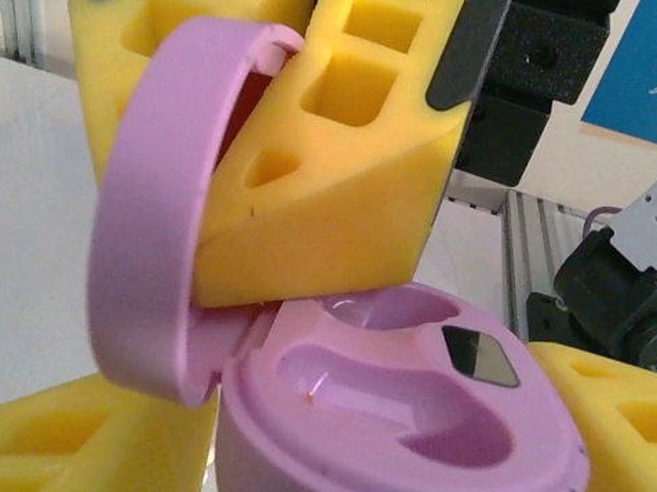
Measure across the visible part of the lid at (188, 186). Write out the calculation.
Actual span ≈ 4.0 cm
Opposite edges: (152, 393), (218, 19)
Span in pixels = √((218 - 152)² + (393 - 19)²) = 380 px
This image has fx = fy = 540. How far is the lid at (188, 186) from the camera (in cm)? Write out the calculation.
Depth = focal length × actual span / span in pixels = 540 × 4.0 / 380 = 5.7 cm
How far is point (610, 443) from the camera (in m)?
0.06
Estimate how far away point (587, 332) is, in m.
0.41
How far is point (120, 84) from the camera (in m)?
0.07
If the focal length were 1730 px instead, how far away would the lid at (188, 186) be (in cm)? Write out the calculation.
Depth = focal length × actual span / span in pixels = 1730 × 4.0 / 380 = 18.2 cm
